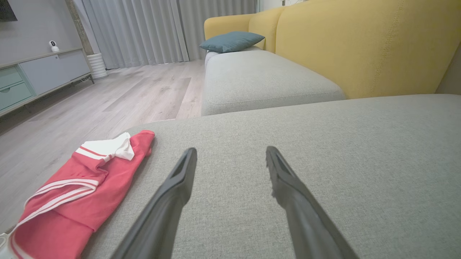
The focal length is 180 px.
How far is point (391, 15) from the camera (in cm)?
50.8
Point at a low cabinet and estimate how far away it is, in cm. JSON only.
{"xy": [40, 76], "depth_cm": 171.7}
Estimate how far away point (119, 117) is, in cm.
144.5
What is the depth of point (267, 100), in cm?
64.3
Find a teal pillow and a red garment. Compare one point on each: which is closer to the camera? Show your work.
Teal pillow: pixel (230, 41), depth ≈ 159.7 cm
Red garment: pixel (79, 191), depth ≈ 22.5 cm
Depths: 22.5 < 159.7
Closer: red garment
